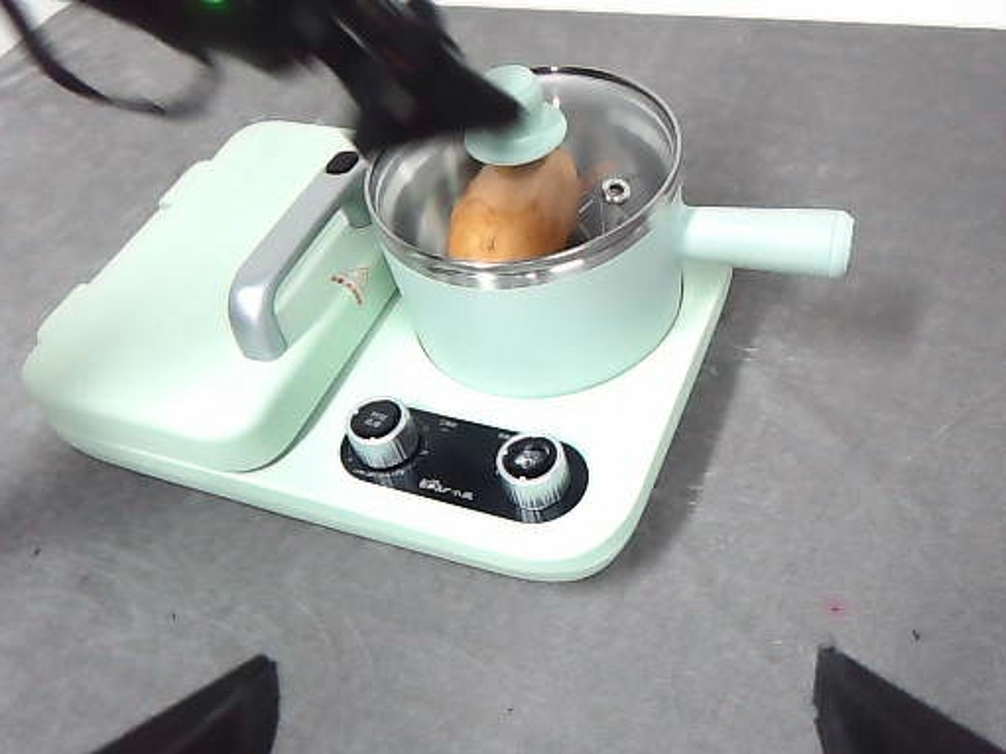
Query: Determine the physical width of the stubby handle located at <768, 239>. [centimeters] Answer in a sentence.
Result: The true width of the stubby handle located at <768, 239> is 3 cm.
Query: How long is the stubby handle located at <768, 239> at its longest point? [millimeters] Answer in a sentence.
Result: Measured along its longest side, the stubby handle located at <768, 239> is about 80 mm.
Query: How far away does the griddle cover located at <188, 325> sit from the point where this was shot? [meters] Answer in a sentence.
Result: In camera coordinates, the griddle cover located at <188, 325> has a depth of 0.49 m.
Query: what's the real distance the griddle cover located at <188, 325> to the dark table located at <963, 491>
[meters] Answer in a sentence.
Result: Taking depth into account, the griddle cover located at <188, 325> and the dark table located at <963, 491> are 0.42 m apart.
